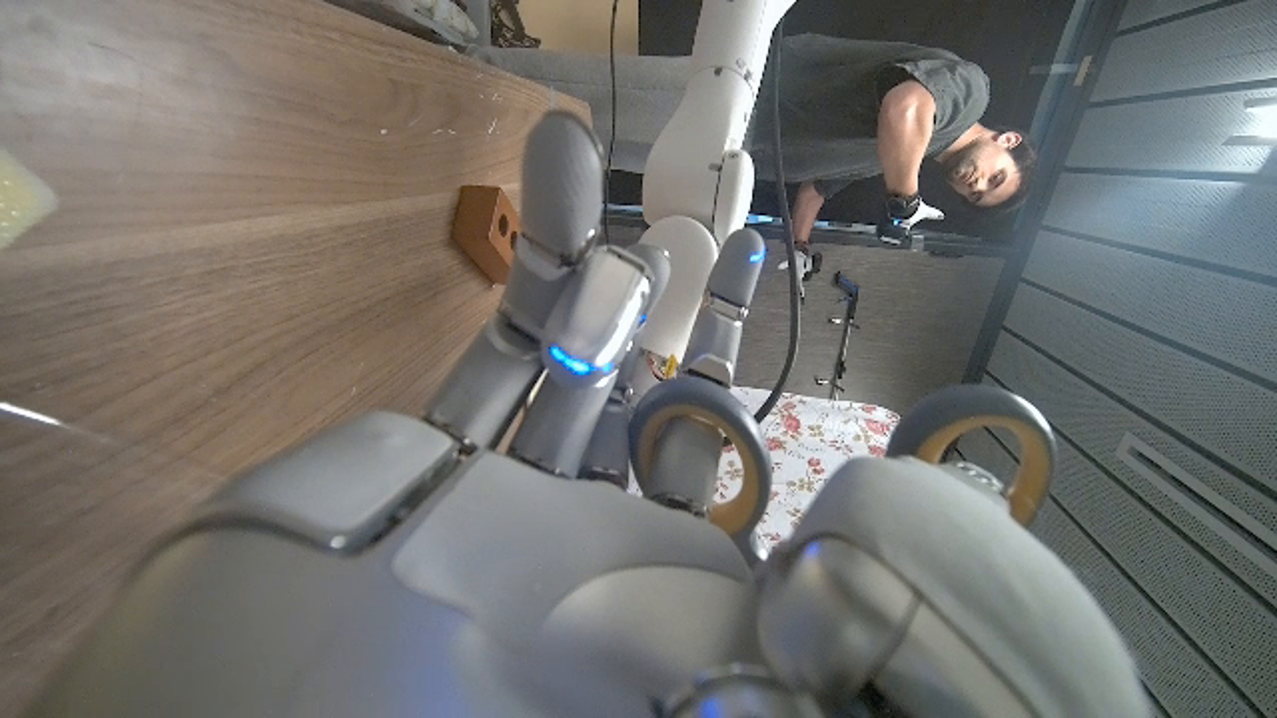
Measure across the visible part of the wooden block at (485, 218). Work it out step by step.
Physical size ≈ 8.0 cm
Edge pixels: (477, 269), (490, 187)
Apparent size = sqrt((490 - 477)^2 + (269 - 187)^2) = 83 px
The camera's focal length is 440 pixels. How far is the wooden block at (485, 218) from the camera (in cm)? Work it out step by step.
Distance from the camera = focal length * physical size / apparent size = 440 * 8.0 / 83 = 42.4 cm
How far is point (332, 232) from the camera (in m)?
0.293
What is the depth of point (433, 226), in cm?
39.8
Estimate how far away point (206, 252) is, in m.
0.222
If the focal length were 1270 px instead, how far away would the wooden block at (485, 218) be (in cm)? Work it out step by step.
Distance from the camera = focal length * physical size / apparent size = 1270 * 8.0 / 83 = 122.4 cm
